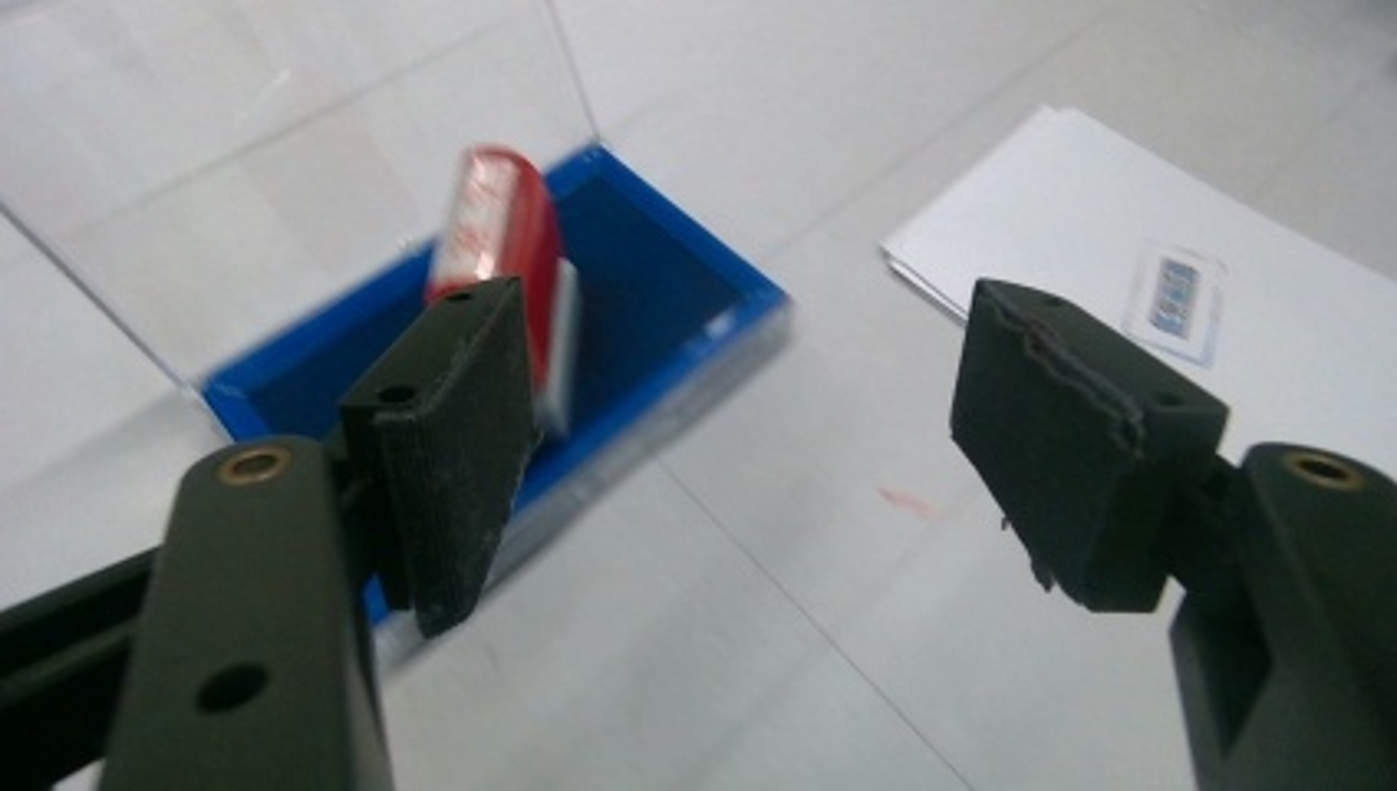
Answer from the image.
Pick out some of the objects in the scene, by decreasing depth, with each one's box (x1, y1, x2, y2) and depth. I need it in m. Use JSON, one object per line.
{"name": "white paper stack", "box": [883, 109, 1397, 478], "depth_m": 0.212}
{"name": "blue tray", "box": [204, 148, 787, 580], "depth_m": 0.196}

